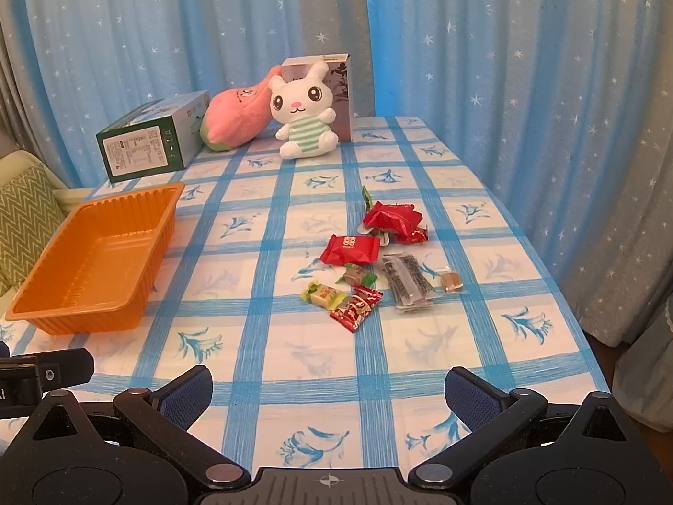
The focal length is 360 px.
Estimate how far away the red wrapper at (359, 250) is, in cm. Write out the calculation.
True size: about 6.5 cm
Opposite edges: (325, 249), (379, 251)
Size in pixels = sqrt((379 - 325)^2 + (251 - 249)^2) = 54 px
Distance = focal length * true size / size in pixels = 360 * 6.5 / 54 = 43.3 cm
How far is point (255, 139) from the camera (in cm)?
80.3
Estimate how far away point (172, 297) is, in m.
0.422
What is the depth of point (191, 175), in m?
0.678
